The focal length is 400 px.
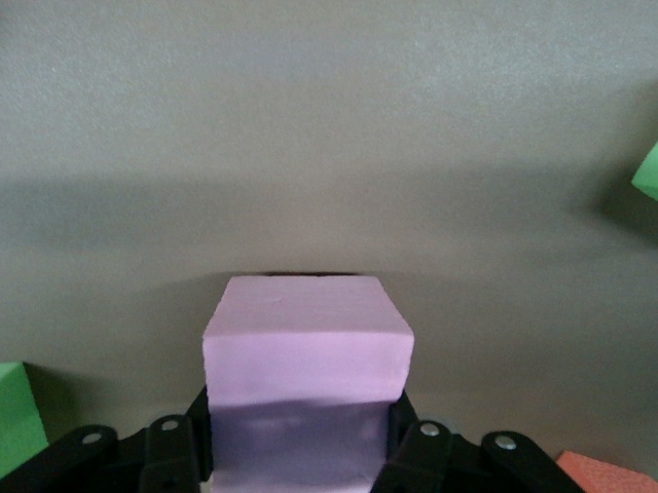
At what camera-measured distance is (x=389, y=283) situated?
18.9cm

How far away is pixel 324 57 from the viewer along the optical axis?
0.528 ft

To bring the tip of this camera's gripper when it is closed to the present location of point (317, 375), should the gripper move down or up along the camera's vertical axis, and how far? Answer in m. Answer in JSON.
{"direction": "up", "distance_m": 0.025}

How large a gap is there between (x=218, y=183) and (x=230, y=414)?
0.097 meters

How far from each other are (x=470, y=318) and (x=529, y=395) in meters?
0.060

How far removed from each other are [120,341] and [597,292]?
236 millimetres

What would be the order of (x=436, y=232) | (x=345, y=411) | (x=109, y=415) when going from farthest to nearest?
(x=109, y=415), (x=436, y=232), (x=345, y=411)

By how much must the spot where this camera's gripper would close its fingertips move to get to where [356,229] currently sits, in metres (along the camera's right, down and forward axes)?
(0.021, -0.072, 0.016)

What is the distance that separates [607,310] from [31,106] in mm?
280

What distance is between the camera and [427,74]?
0.165m

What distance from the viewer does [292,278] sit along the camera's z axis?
16.7 centimetres

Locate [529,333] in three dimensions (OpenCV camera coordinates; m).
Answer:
(0.100, 0.042, 0.201)

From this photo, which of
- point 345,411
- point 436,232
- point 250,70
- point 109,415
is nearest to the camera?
point 345,411

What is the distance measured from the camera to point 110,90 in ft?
0.529

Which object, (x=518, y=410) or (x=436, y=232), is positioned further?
(x=518, y=410)

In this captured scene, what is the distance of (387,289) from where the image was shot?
189 mm

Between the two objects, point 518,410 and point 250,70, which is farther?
point 518,410

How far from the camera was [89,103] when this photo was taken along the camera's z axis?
16.2 centimetres

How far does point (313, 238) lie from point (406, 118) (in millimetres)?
66

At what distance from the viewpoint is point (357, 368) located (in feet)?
0.394

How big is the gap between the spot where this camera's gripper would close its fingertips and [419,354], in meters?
0.066

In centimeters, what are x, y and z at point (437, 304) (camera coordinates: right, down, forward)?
(5.1, 2.6, 19.3)

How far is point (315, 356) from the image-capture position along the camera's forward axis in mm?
117

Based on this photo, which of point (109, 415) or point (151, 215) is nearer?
point (151, 215)

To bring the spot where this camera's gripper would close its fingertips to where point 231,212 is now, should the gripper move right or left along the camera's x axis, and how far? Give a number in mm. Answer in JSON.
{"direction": "left", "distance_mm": 34}

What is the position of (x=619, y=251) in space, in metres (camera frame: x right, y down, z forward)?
(0.139, 0.000, 0.192)

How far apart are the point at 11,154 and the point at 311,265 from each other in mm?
135
